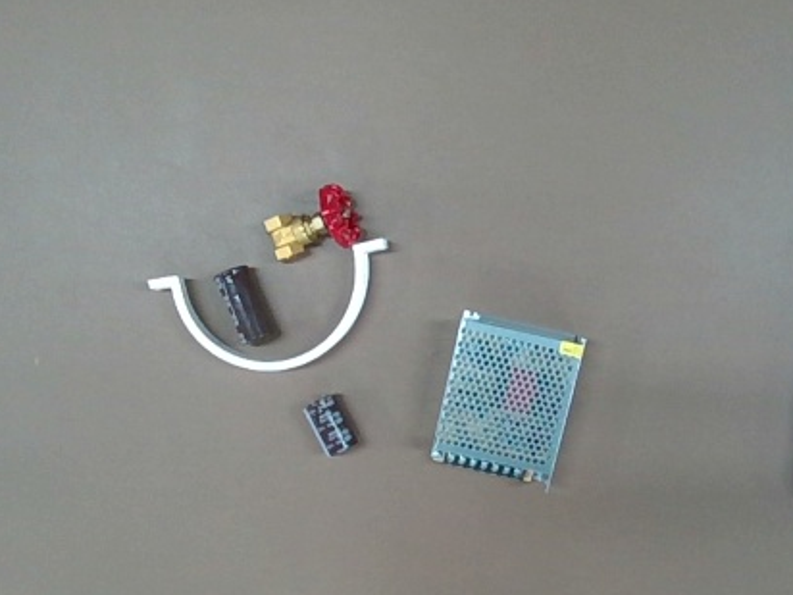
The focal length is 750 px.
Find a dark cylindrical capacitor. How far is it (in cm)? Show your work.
Position in the image: (237, 284)
Edges: (231, 270), (262, 342)
Size in the image = sqrt((262 - 231)^2 + (342 - 270)^2) = 78 px
Physical size: about 6.4 cm
Distance = focal length * physical size / size in the image = 750 * 6.4 / 78 = 61.5 cm
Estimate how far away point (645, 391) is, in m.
0.637
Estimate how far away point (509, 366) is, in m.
0.601
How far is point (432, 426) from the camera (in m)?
0.645
